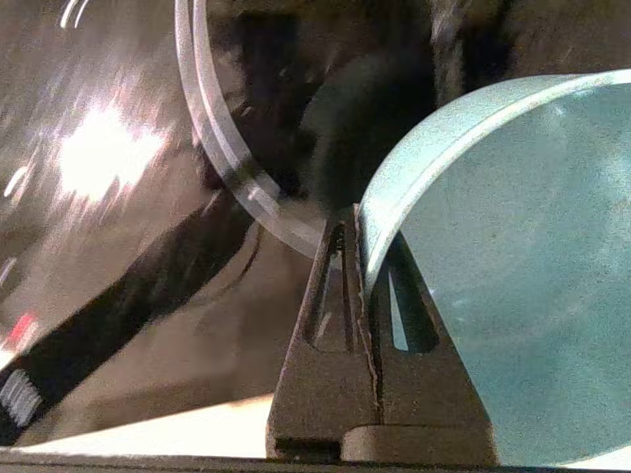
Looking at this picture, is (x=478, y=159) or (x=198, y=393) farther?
(x=198, y=393)

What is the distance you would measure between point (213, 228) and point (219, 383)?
84 mm

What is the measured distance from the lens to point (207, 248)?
179mm

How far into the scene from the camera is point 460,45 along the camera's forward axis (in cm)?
15.7

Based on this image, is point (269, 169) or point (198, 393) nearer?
point (269, 169)

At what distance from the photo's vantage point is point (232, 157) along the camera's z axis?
164 millimetres

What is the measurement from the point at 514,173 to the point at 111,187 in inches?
5.96

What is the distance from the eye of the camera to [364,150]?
0.558 feet

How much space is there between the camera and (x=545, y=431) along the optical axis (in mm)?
149

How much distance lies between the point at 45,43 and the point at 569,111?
17.4 cm

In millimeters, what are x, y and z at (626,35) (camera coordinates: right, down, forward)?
(118, -77, 162)

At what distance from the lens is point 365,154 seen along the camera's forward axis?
0.171m

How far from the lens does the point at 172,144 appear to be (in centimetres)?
15.9

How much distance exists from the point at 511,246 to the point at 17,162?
190mm

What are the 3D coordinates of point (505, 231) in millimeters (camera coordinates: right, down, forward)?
(75, -2, 170)

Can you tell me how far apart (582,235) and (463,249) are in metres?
0.044

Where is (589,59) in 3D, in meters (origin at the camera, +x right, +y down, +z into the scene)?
(0.106, -0.068, 0.165)

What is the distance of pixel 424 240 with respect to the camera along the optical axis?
0.168 m

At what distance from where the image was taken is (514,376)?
0.166 metres

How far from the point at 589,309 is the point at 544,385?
3.4cm
